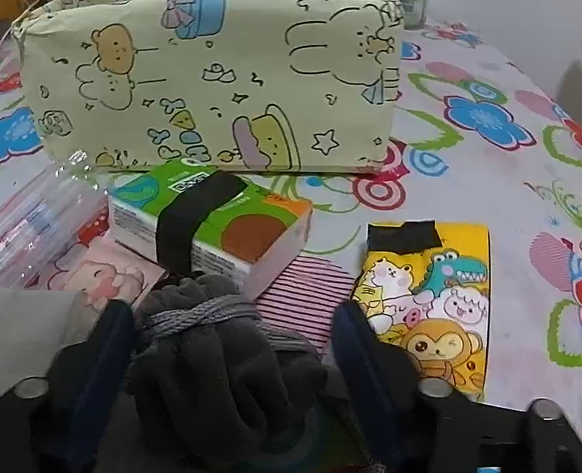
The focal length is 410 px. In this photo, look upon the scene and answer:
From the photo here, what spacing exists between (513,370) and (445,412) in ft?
0.30

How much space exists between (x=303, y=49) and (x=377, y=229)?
86 mm

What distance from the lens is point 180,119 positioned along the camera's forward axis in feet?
0.62

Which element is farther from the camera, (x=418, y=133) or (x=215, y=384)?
(x=418, y=133)

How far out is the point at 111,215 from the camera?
6.20 inches

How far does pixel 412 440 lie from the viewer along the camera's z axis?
0.07 m

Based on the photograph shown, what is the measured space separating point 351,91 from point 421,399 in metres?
0.15

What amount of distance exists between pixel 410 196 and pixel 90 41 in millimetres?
180

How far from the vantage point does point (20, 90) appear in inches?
12.42

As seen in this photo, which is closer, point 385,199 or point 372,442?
point 372,442

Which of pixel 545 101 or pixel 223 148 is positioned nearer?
pixel 223 148

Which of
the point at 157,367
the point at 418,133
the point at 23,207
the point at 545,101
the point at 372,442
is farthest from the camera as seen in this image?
the point at 545,101

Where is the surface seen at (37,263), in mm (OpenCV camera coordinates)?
(-113, 14, 157)

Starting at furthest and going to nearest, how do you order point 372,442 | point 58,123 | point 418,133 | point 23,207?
1. point 418,133
2. point 58,123
3. point 23,207
4. point 372,442

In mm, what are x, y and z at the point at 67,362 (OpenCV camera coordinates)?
(-51, 31, 81)

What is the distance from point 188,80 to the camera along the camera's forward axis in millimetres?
175

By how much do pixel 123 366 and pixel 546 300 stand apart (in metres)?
0.18

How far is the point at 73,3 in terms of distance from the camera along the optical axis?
0.654 ft

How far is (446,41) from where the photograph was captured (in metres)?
0.45

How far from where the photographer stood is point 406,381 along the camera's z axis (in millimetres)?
84

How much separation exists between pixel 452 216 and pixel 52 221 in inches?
7.83

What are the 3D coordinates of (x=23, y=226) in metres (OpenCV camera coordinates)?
(-0.119, -0.003, 0.154)

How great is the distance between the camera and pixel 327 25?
0.525 feet
